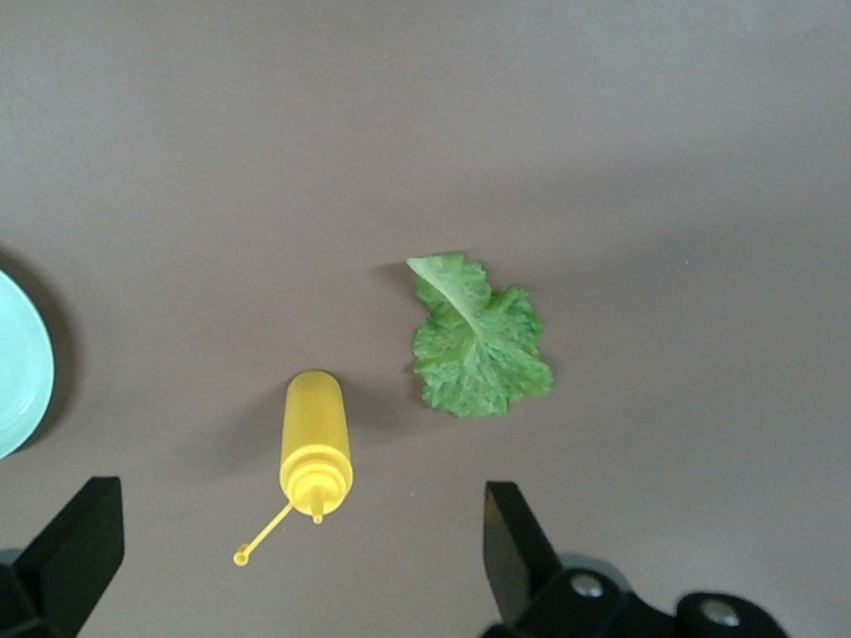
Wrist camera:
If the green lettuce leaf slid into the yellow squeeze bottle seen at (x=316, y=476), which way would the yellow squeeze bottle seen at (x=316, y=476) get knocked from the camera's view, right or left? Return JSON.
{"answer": "left"}
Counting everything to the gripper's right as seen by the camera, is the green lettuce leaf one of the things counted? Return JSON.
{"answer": "yes"}
